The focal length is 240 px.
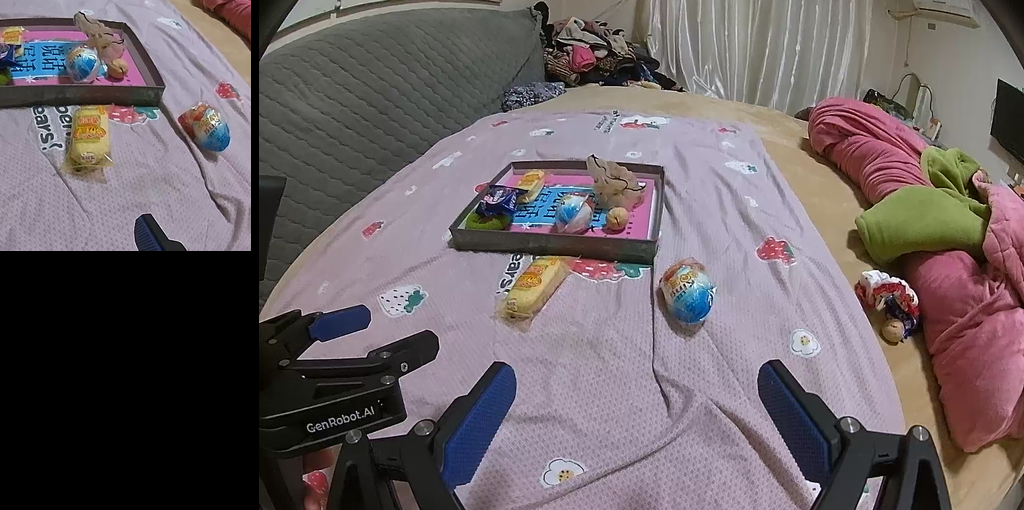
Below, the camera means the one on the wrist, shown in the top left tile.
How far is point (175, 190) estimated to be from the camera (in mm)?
255

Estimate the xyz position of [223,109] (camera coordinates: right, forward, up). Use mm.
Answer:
(171, 394, 29)

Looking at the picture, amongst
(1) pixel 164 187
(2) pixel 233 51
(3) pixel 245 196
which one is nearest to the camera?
(1) pixel 164 187

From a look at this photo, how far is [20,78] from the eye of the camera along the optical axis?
337 millimetres

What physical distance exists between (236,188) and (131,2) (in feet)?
2.003

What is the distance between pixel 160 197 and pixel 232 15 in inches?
34.35

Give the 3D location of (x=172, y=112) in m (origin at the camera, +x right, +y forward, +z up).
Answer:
(0.070, 0.353, 0.019)

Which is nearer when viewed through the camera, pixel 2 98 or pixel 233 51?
pixel 2 98

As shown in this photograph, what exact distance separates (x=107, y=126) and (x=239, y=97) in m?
0.314

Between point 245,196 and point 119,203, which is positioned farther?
point 245,196

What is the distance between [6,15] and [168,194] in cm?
49.8

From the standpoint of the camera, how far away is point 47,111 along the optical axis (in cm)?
30.9

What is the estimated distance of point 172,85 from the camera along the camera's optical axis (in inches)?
16.27

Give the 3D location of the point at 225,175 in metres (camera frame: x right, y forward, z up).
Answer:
(0.136, 0.297, -0.061)

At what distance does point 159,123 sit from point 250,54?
1.930 ft

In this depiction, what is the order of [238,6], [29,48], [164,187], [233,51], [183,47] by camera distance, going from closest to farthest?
[164,187], [29,48], [183,47], [233,51], [238,6]

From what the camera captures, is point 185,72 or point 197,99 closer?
point 197,99

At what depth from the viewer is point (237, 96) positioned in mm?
444

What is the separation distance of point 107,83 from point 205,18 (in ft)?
2.214

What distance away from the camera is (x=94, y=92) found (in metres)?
0.325

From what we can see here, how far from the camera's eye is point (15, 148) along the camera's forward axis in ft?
0.818

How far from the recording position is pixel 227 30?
0.819 metres

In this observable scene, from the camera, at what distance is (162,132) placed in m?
0.323
